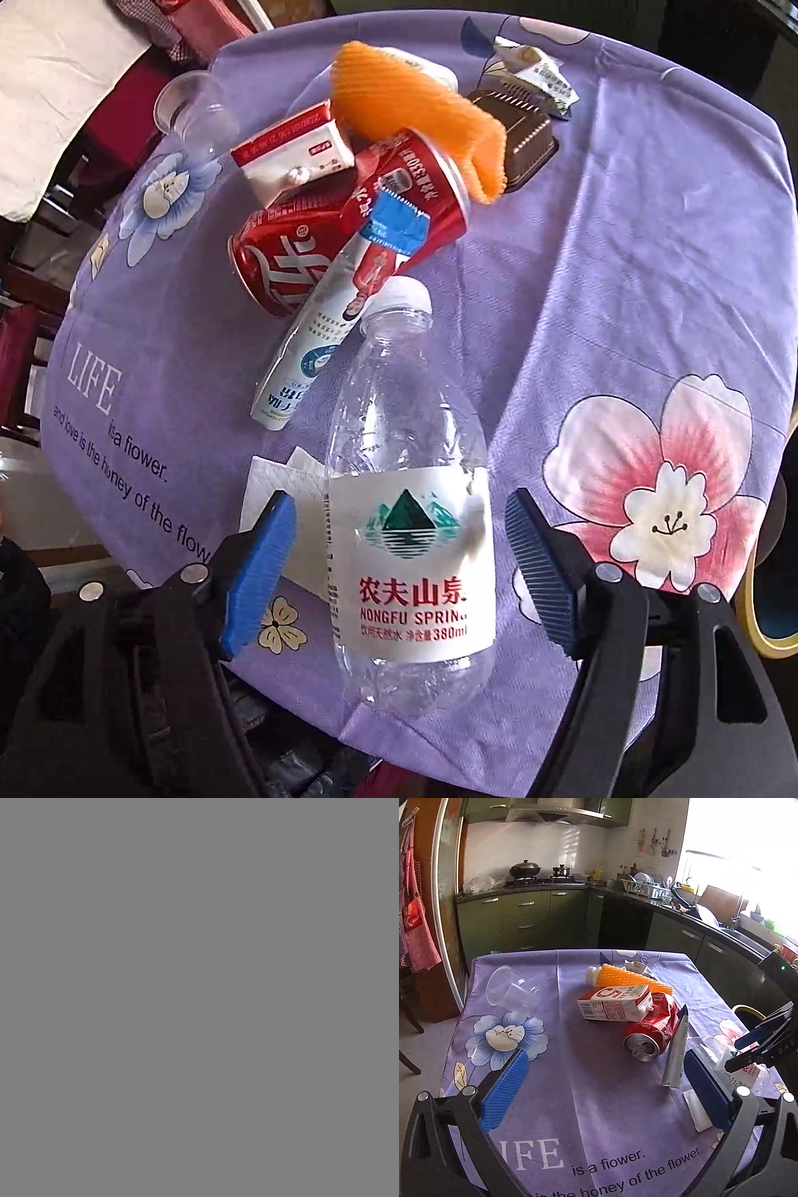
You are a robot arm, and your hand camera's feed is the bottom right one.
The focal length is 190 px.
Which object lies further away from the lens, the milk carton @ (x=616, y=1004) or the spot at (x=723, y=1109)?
the milk carton @ (x=616, y=1004)
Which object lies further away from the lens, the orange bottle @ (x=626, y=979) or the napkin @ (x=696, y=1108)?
the orange bottle
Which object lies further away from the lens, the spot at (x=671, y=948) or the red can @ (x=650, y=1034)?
the spot at (x=671, y=948)
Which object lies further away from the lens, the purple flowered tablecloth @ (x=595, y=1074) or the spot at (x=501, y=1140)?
the purple flowered tablecloth @ (x=595, y=1074)
